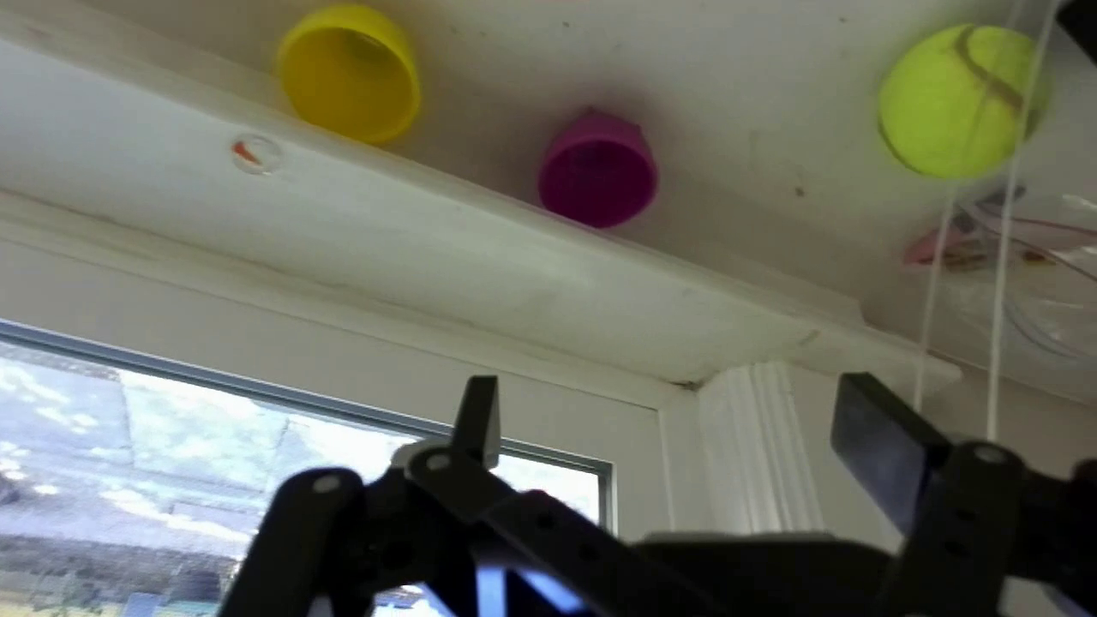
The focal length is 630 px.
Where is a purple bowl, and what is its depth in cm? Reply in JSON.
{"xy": [600, 174], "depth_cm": 33.5}
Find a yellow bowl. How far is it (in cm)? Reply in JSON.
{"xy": [348, 74], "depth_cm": 28.8}
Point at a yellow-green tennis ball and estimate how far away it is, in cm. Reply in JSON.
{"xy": [973, 61], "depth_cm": 24.7}
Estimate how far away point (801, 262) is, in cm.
40.3
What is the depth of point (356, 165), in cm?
25.7
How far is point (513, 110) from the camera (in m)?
0.316
